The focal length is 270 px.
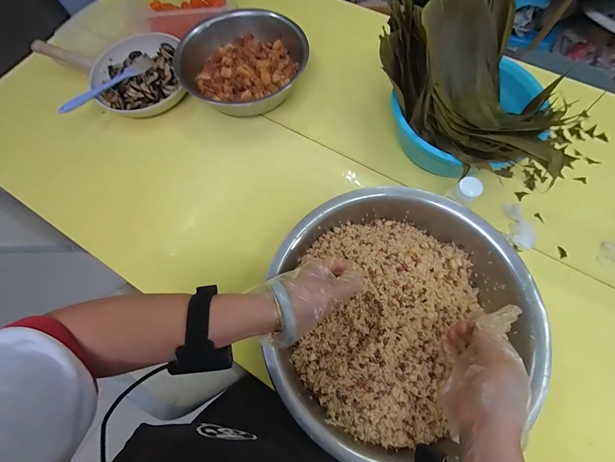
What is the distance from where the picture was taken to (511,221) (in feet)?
1.91

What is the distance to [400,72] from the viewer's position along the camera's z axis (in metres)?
0.53

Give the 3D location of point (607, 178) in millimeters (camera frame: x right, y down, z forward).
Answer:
(659, -114, 599)

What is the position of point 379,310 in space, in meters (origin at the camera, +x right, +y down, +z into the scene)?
(0.103, 0.113, 0.389)

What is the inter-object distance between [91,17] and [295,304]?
126.5cm

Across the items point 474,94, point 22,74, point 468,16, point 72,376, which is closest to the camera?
point 72,376

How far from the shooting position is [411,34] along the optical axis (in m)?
0.52

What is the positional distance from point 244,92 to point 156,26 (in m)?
0.42

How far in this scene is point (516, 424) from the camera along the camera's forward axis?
258 mm

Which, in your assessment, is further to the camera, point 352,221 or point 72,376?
point 352,221

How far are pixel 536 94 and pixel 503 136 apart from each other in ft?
0.50

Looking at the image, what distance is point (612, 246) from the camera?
548 millimetres

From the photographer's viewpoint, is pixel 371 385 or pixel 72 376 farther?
pixel 371 385

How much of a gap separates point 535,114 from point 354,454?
682mm

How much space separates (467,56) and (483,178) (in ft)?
0.82

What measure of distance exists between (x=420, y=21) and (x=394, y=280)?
484mm

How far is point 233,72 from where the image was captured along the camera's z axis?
2.316 feet

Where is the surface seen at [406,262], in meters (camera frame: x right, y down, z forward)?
(0.153, 0.048, 0.421)

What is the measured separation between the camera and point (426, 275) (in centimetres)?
42.3

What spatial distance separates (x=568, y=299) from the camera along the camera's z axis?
0.62 metres

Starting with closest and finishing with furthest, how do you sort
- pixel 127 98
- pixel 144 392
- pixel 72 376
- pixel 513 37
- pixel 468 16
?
1. pixel 72 376
2. pixel 144 392
3. pixel 468 16
4. pixel 127 98
5. pixel 513 37

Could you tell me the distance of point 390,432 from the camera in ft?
1.22

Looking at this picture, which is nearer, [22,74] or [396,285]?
[396,285]
